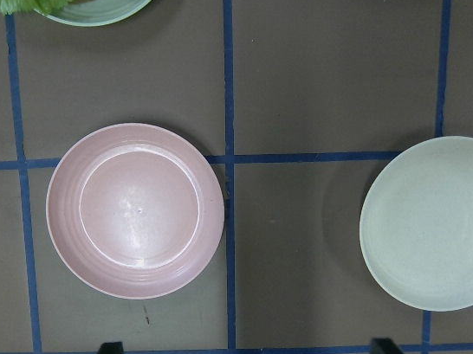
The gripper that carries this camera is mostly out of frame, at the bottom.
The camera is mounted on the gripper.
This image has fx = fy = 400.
After going 10 centimetres forward, am I still short of the pink plate located at (136, 203)?
A: No B: Yes
B
The pink plate located at (136, 203) relative to the end effector axis, up/down, as seen from the wrist camera?
A: up by 2.3 centimetres B: down by 2.3 centimetres
A
The distance from the gripper fingertips to the white plate located at (424, 208) is what?
A: 21.6 centimetres B: 39.6 centimetres C: 11.7 centimetres
B
Operator question: is the pink plate located at (136, 203) to the gripper's left in this view?
A: Yes B: No
A
